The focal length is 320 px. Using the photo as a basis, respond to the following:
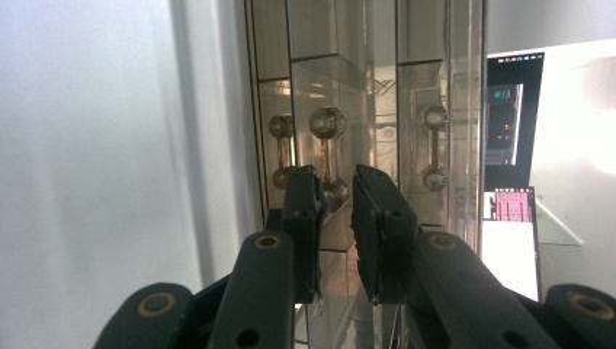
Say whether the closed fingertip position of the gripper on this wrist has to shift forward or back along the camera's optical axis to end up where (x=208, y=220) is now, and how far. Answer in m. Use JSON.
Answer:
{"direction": "forward", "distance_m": 0.021}

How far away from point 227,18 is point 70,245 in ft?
0.369

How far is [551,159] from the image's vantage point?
6.762ft

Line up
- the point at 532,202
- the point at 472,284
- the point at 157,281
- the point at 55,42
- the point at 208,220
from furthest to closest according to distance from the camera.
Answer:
the point at 532,202
the point at 208,220
the point at 157,281
the point at 55,42
the point at 472,284

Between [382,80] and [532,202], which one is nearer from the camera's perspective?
[382,80]

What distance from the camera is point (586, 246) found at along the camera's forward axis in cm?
215.1

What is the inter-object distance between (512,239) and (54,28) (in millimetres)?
2328

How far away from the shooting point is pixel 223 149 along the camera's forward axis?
0.142m

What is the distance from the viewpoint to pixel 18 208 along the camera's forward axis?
2.87 inches

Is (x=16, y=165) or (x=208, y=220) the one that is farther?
(x=208, y=220)

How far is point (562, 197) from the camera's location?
6.912ft

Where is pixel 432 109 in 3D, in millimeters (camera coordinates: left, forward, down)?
(-53, 134, -27)

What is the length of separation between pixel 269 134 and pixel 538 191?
256.4cm

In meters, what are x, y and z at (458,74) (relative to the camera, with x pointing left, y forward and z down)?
(-0.062, 0.129, -0.041)

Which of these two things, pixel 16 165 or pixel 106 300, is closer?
pixel 16 165

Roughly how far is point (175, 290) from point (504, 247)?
89.94 inches

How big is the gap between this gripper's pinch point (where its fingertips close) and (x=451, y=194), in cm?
5.0

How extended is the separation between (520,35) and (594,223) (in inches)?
52.93

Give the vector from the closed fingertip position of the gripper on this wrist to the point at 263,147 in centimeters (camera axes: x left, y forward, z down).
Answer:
(3.1, 5.0, -2.0)

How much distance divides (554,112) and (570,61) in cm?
30.0

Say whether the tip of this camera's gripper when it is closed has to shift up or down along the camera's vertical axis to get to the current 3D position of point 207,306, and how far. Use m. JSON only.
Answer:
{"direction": "down", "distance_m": 0.021}

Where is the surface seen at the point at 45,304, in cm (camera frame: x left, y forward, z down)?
(6.5, 7.8, 3.3)

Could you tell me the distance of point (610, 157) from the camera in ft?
6.366

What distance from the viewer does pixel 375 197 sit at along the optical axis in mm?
86

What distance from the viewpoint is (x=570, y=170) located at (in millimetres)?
2045

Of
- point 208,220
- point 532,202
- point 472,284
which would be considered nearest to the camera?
point 472,284

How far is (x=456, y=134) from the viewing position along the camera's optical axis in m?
0.132
